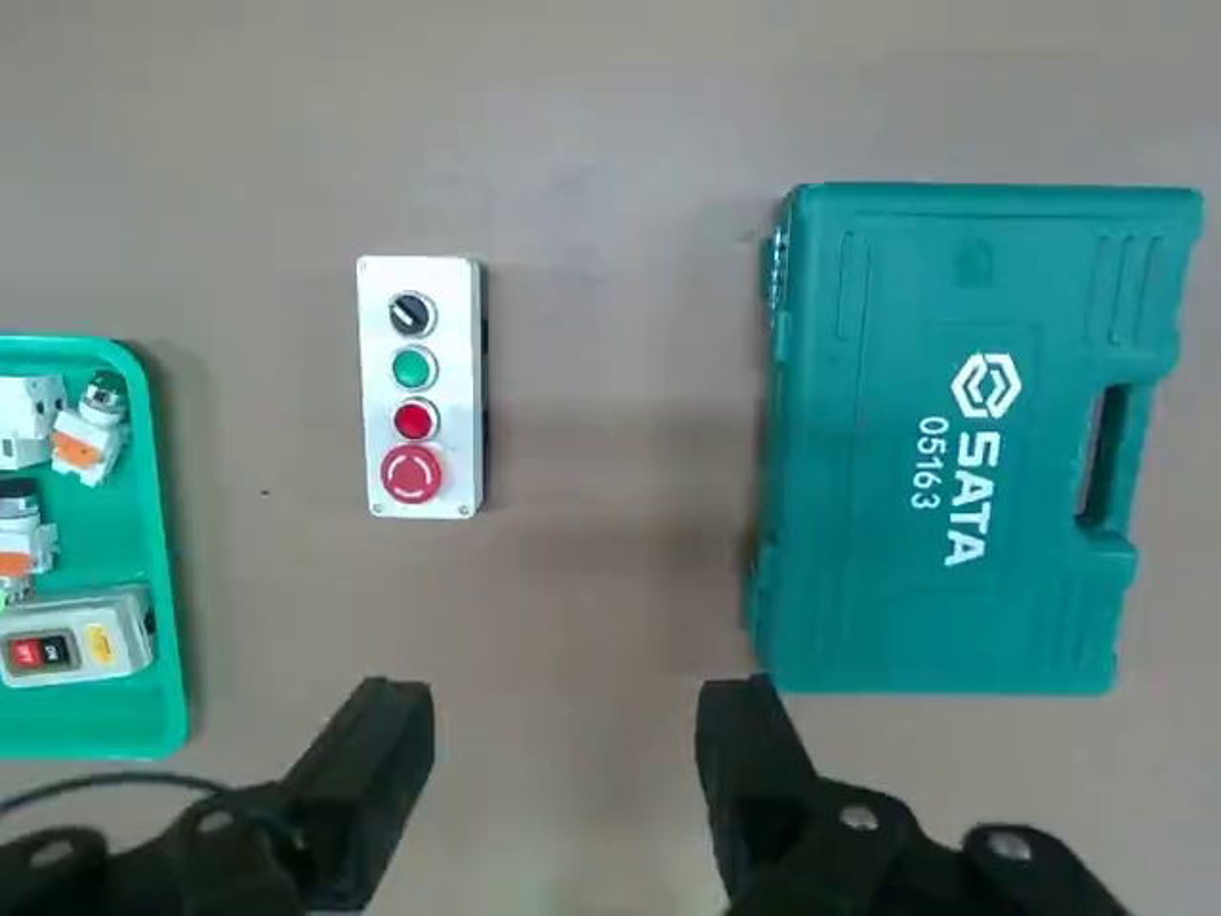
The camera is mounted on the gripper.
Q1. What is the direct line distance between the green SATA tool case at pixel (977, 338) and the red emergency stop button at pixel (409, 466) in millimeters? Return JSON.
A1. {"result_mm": 366}

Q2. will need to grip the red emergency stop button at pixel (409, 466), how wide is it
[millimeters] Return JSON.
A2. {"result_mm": 38}

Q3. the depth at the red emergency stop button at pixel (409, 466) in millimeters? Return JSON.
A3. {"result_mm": 470}

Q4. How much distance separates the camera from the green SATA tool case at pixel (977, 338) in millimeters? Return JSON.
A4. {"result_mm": 457}

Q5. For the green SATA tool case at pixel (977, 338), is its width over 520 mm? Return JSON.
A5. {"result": false}

